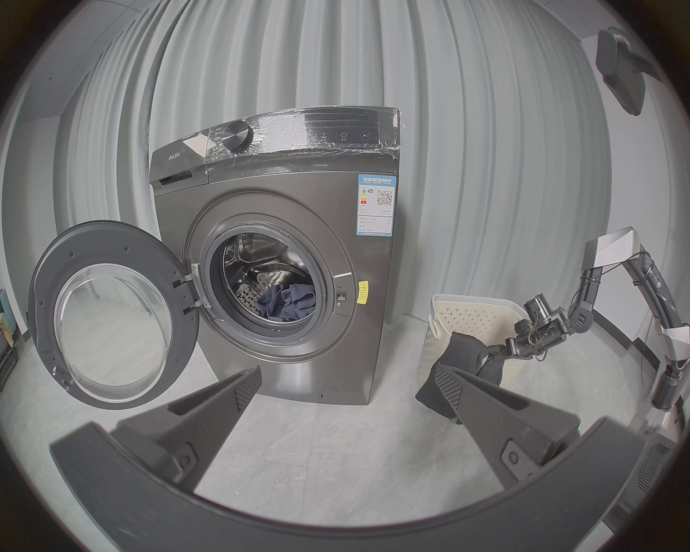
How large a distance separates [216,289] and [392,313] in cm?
82.8

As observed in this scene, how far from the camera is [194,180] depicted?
30.4 cm

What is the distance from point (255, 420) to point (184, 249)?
59.1 centimetres

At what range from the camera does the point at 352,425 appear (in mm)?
522

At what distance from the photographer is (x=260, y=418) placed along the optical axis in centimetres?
51.5

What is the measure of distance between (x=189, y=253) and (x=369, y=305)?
0.466 metres

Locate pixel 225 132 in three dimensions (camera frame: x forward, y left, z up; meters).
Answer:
(0.260, 0.224, 0.271)

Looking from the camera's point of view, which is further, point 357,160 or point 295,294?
point 295,294

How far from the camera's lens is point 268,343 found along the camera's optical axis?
18.77 inches

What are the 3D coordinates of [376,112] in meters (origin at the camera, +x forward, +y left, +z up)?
(0.255, -0.056, 0.281)

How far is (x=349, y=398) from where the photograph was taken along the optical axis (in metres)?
0.558

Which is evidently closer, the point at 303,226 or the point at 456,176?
the point at 303,226

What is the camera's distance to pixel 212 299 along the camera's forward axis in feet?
1.419

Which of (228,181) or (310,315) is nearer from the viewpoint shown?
(228,181)

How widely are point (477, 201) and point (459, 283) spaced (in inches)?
17.45

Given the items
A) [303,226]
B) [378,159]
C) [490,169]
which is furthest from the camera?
[490,169]

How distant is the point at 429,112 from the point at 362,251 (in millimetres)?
854

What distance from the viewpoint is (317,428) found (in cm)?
50.7

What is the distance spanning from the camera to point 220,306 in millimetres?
442

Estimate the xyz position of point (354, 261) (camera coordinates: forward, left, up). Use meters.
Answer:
(0.367, -0.019, 0.027)

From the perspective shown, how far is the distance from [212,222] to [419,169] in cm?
79.7

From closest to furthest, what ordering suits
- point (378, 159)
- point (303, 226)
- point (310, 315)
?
point (378, 159) < point (303, 226) < point (310, 315)

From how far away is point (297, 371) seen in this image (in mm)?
510
